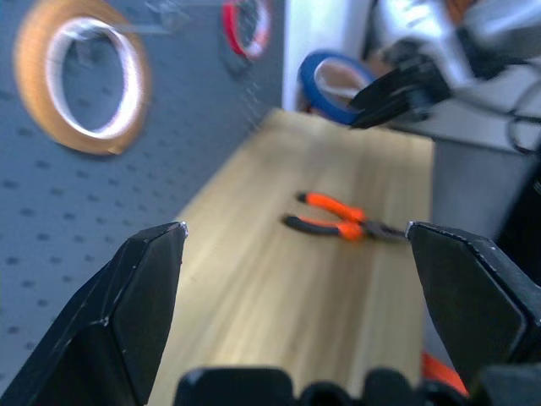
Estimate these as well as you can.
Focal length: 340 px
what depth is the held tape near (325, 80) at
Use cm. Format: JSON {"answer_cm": 36}
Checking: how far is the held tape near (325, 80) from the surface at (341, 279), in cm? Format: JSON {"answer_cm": 21}
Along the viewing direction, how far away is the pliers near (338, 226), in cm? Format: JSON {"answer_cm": 38}
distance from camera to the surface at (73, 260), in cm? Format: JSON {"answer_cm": 27}
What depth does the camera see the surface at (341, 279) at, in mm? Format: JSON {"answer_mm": 344}
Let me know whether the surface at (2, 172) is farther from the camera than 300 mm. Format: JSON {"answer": false}
